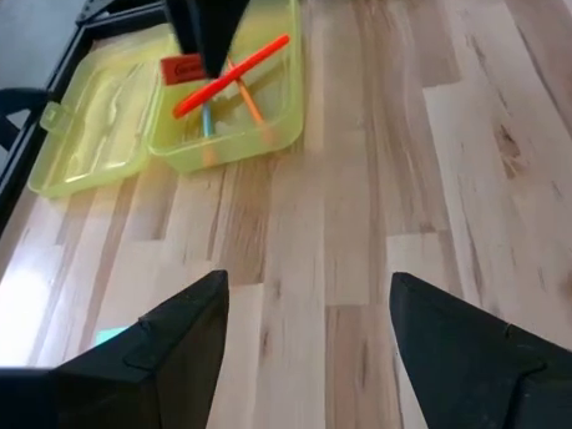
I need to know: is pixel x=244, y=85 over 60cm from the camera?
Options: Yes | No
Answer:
No
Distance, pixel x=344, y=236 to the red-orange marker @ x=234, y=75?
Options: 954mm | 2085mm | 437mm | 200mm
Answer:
200mm
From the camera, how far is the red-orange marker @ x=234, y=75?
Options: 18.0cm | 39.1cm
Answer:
39.1cm
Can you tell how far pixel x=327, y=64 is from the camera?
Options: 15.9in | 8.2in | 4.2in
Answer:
15.9in
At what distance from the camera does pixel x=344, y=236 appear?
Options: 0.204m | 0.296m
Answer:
0.296m
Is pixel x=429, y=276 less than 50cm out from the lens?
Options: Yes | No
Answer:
Yes
